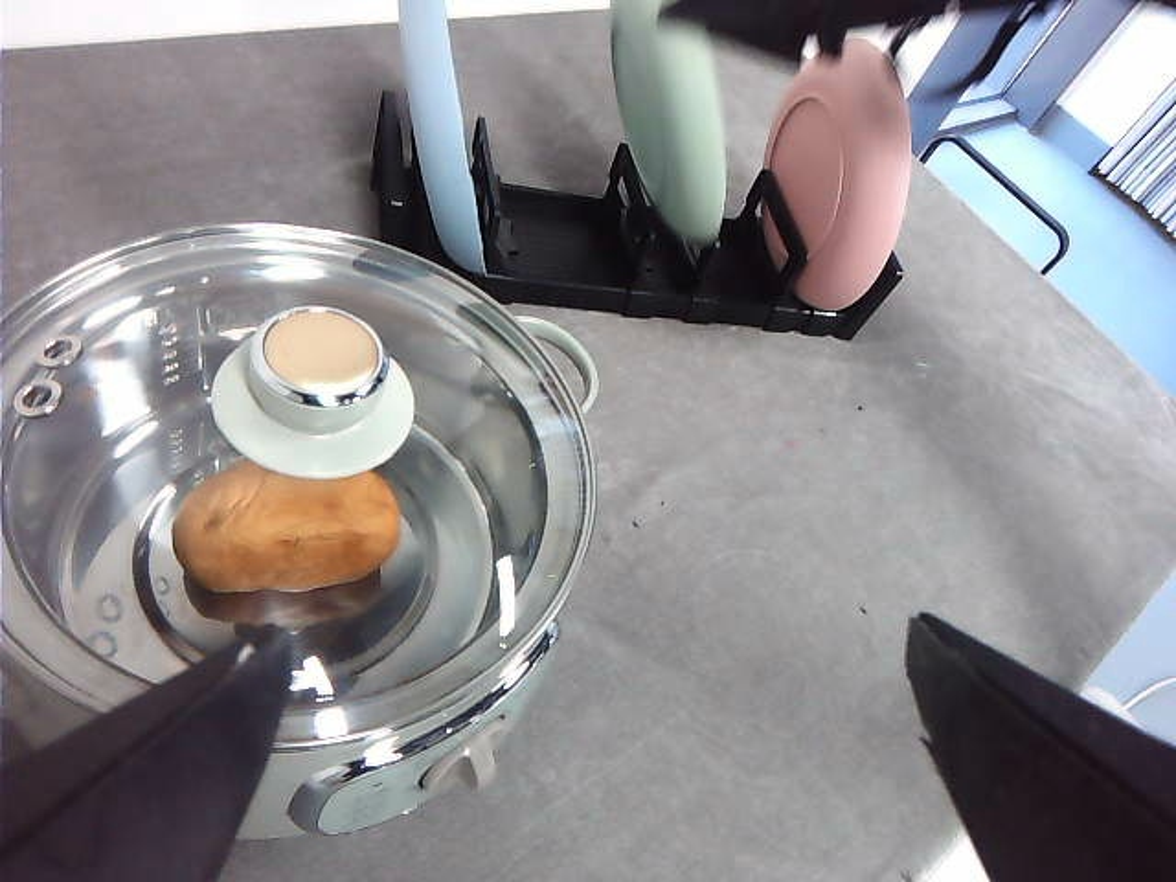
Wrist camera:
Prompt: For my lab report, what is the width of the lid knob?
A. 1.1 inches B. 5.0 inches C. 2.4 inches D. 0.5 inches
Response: C

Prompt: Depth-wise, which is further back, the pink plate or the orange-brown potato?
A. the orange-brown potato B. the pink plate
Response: B

